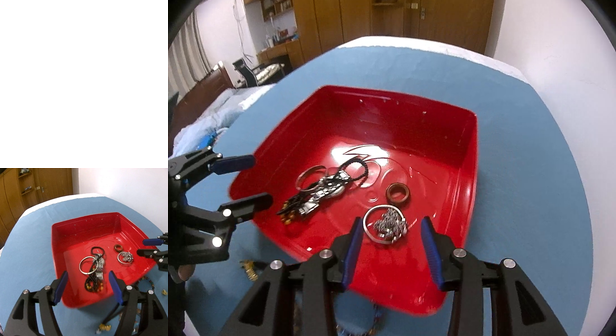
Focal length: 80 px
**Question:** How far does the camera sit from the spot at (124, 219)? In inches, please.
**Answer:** Around 9.7 inches.

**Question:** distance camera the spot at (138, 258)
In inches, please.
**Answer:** About 8.1 inches.

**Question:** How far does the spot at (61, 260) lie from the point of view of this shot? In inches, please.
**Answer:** Maybe 8.1 inches.

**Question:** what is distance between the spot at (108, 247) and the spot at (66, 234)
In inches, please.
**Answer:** roughly 5.8 inches

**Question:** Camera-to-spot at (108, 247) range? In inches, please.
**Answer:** 9.5 inches.

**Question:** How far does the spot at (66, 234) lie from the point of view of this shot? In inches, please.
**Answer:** It's roughly 10.5 inches from the lens.

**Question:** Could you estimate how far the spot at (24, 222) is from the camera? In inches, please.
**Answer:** 17.2 inches from the camera.

